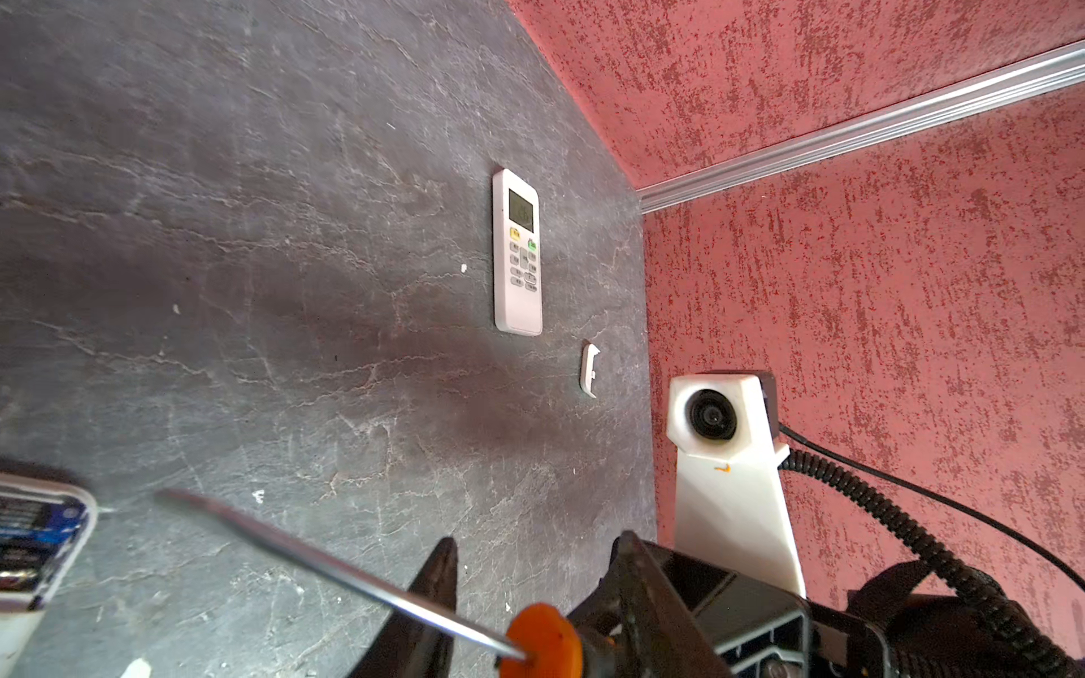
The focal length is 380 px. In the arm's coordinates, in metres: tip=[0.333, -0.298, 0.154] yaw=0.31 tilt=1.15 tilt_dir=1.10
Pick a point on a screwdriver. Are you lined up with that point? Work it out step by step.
Screwdriver: pixel (543, 640)
Going straight down, the gripper lands at: (262, 506)
Error right in the picture ≈ -0.007 m (as if seen from straight overhead; perspective puts the point's pixel right of the landing spot)
Error up in the picture ≈ -0.013 m
Picture right, in the arm's axes = (cos(yaw), sin(yaw)) = (cos(0.31), sin(0.31)) = (0.952, 0.305)
Picture up, in the arm's axes = (-sin(yaw), cos(yaw)) = (-0.305, 0.952)
Move = error right × picture right + error up × picture up = -0.007 × (0.952, 0.305) + (-0.013) × (-0.305, 0.952) = (-0.003, -0.015) m
Target = tip + move = (0.333, -0.298) + (-0.003, -0.015) = (0.330, -0.313) m
Distance to move = √((-0.003)² + (-0.015)²) = 0.015 m
Lined up (within 0.02 m)? 0.015 < 0.02, so yes
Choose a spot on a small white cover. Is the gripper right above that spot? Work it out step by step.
Small white cover: pixel (589, 370)
Going straight down, the gripper lands at: (262, 506)
Error right in the picture ≈ 0.316 m
Error up in the picture ≈ 0.096 m
Picture right, in the arm's axes = (cos(yaw), sin(yaw)) = (cos(0.31), sin(0.31)) = (0.952, 0.305)
Picture up, in the arm's axes = (-sin(yaw), cos(yaw)) = (-0.305, 0.952)
Move = error right × picture right + error up × picture up = 0.316 × (0.952, 0.305) + 0.096 × (-0.305, 0.952) = (0.272, 0.188) m
Target = tip + move = (0.333, -0.298) + (0.272, 0.188) = (0.605, -0.110) m
Distance to move = √(0.272² + 0.188²) = 0.331 m
Lined up (within 0.02 m)? 0.331 ≥ 0.02, so no
